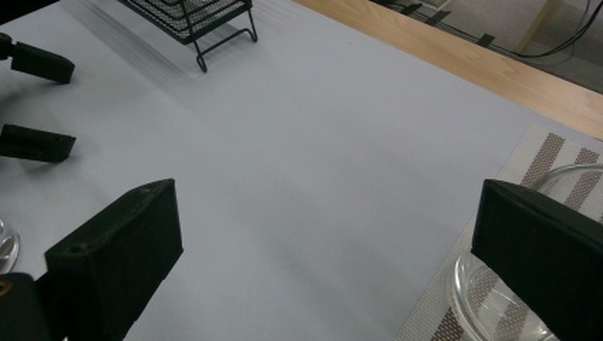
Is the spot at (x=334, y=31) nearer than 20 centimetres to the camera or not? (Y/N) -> N
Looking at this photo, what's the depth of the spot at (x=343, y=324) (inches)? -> 7 inches
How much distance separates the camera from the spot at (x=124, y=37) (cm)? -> 33 centimetres
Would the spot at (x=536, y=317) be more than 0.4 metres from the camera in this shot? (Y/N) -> N
